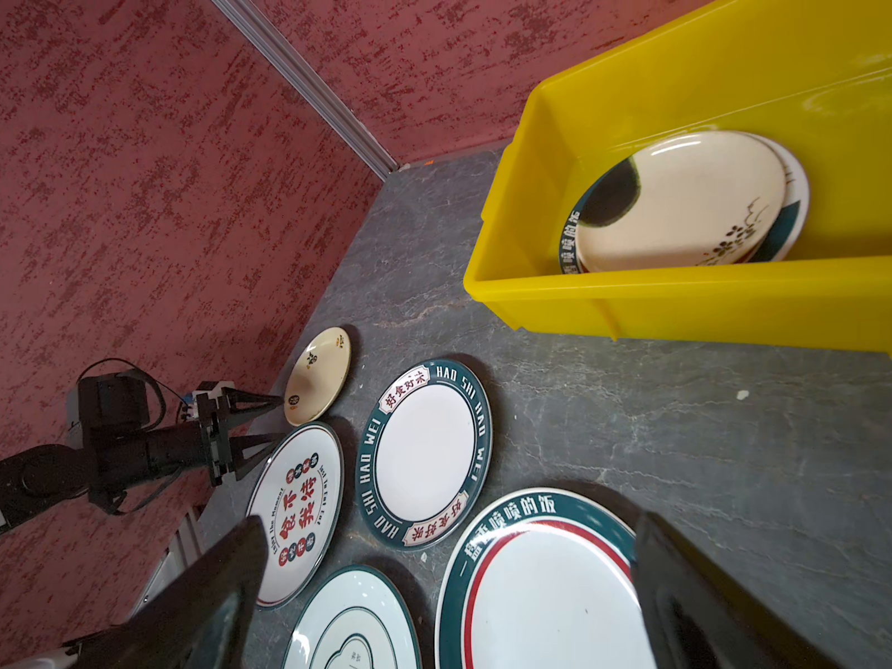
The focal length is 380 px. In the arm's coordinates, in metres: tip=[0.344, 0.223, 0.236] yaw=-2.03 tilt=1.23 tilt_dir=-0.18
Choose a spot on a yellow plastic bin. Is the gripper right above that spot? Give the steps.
Yellow plastic bin: at (857, 80)
Going straight down, the gripper lands at: (662, 608)
Error right in the image ≈ 0.246 m
Error up in the image ≈ 0.303 m
Image right, in the arm's axes = (cos(yaw), sin(yaw)) = (cos(-2.03), sin(-2.03)) = (-0.443, -0.896)
Image up, in the arm's axes = (-sin(yaw), cos(yaw)) = (0.896, -0.443)
Move = error right * image right + error up * image up = 0.246 * (-0.443, -0.896) + 0.303 * (0.896, -0.443) = (0.163, -0.355) m
New position = tip + move = (0.344, 0.223) + (0.163, -0.355) = (0.507, -0.132) m
Length of the move = sqrt(0.163^2 + (-0.355)^2) = 0.391 m
Lined up (within 0.02 m)? 0.391 >= 0.02, so no
